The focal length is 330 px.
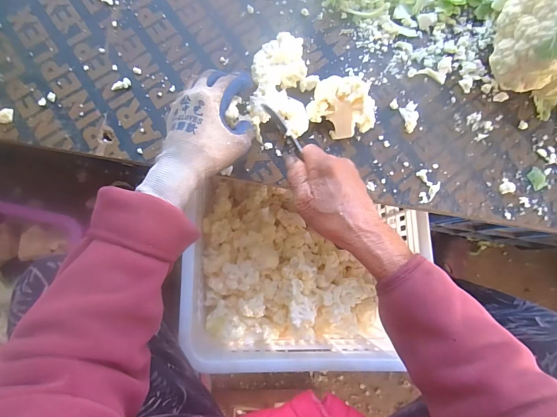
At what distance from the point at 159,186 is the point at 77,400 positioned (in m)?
0.168

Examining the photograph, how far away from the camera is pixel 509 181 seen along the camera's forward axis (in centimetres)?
42.2

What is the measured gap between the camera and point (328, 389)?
27.69 inches

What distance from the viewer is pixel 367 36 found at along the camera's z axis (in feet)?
1.418

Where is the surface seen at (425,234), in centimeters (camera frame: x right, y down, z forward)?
(20.9, 3.6, 48.5)

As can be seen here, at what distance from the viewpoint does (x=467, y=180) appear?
0.422 meters

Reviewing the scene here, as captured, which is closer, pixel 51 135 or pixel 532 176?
pixel 51 135

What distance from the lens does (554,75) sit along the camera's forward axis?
1.234ft

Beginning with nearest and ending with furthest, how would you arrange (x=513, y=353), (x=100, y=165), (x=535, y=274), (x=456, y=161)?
(x=513, y=353) < (x=456, y=161) < (x=100, y=165) < (x=535, y=274)

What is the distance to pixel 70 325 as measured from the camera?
9.46 inches

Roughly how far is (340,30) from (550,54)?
0.227 meters

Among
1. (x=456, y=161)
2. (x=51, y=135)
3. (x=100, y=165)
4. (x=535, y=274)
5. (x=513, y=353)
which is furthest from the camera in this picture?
(x=535, y=274)

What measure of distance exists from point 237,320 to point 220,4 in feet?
1.508

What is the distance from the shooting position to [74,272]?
26.1 cm

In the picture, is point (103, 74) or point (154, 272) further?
point (103, 74)

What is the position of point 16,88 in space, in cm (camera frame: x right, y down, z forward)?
(-32.3, -14.8, 37.7)

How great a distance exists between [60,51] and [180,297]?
0.352 meters

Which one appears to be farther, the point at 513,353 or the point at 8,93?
the point at 8,93

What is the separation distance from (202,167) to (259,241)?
269 mm

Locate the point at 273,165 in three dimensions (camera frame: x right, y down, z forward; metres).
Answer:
(-0.008, -0.053, 0.397)

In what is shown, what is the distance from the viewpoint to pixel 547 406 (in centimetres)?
24.0

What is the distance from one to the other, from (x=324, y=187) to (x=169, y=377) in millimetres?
261

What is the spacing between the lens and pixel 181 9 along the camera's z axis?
420 mm
